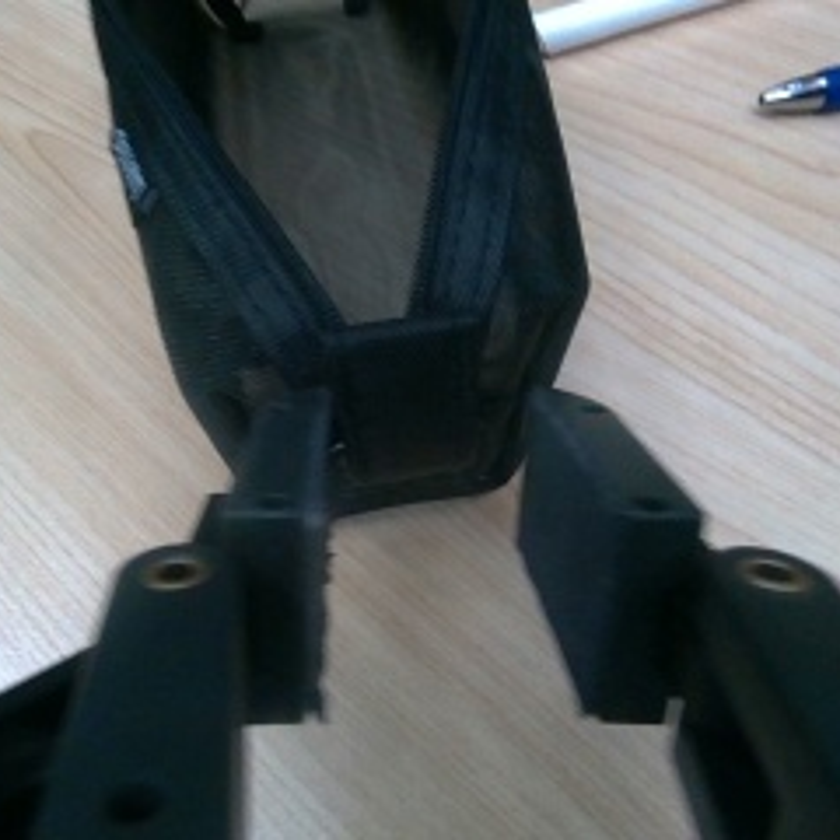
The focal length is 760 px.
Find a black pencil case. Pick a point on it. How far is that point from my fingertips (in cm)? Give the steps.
Where the fingertips would meet: pixel (412, 463), depth ≈ 11.2 cm
Black pencil case: pixel (334, 134), depth ≈ 23.3 cm
Ahead = object depth - fingertip depth = 23.3 - 11.2 = 12.1 cm
Right of the fingertips ≈ -1.4 cm
Down from the fingertips ≈ -9.4 cm
Total distance = √(ahead² + right² + down²) = √(12.1² + (-1.4)² + (-9.4)²) = 15.4 cm
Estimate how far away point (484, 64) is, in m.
0.116
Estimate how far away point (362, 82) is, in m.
0.246
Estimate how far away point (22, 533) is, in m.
0.172
